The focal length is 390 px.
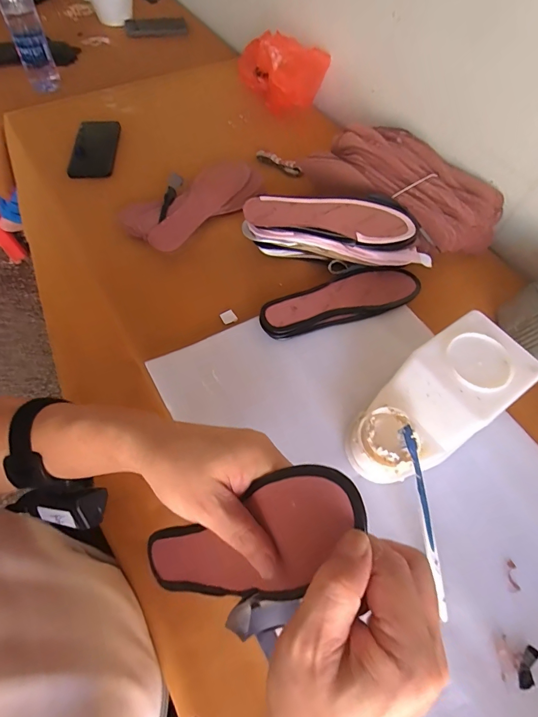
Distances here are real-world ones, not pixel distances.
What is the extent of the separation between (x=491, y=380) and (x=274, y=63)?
645 millimetres

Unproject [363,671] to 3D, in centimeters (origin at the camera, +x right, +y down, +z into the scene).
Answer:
(4.4, 14.7, 18.1)

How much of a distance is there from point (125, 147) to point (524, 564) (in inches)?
37.12

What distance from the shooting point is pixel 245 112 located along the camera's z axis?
0.792 meters

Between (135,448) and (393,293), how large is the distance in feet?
1.431

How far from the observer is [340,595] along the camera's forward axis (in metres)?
0.191

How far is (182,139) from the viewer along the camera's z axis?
2.666ft

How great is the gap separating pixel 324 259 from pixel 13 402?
447 millimetres

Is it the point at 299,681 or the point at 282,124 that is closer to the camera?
the point at 299,681

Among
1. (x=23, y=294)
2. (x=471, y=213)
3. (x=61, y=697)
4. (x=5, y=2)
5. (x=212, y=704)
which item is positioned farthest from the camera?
(x=23, y=294)

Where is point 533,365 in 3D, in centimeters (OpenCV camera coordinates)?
(27.4, 0.8, 39.9)

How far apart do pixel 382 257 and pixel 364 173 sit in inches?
6.07

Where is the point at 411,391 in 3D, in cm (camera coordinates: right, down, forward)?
(15.4, 3.6, 41.7)

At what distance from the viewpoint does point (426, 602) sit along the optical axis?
20.9cm

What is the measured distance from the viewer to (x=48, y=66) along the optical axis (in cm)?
81.5

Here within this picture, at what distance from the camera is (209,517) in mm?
261

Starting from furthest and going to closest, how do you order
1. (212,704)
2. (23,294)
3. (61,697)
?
1. (23,294)
2. (212,704)
3. (61,697)

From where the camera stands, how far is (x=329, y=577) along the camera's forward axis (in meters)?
0.197

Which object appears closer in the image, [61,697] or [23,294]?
[61,697]

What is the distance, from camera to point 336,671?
0.183 m

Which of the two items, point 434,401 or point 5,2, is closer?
point 434,401

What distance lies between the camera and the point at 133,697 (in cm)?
34.5

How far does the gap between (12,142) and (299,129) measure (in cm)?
57.6
